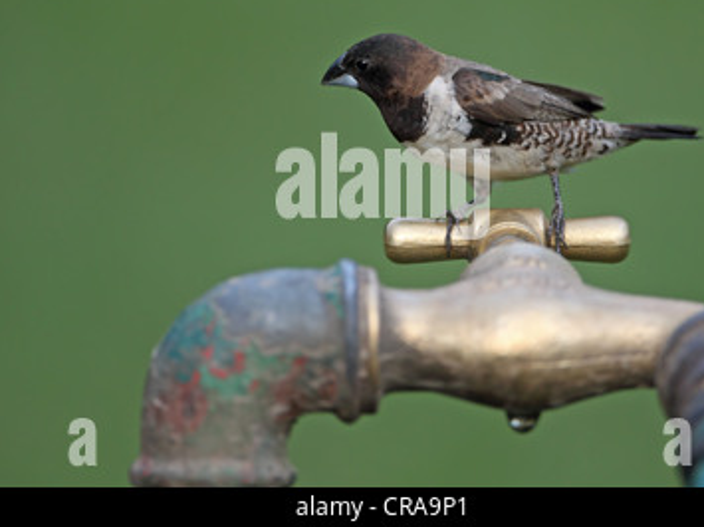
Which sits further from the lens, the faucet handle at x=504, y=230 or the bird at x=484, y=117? I'd go with the bird.
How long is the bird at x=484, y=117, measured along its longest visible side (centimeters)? I'd guess 10.0 centimeters.
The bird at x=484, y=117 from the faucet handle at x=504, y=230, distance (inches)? 3.3 inches or so.
